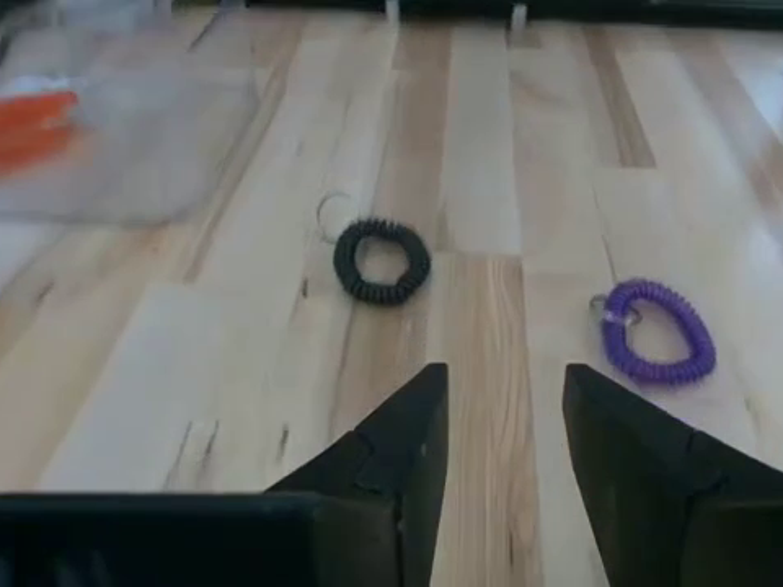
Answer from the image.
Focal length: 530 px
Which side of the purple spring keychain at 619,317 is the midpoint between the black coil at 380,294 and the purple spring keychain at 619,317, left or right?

Left

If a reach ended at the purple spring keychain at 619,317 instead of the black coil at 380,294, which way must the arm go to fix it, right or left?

Left

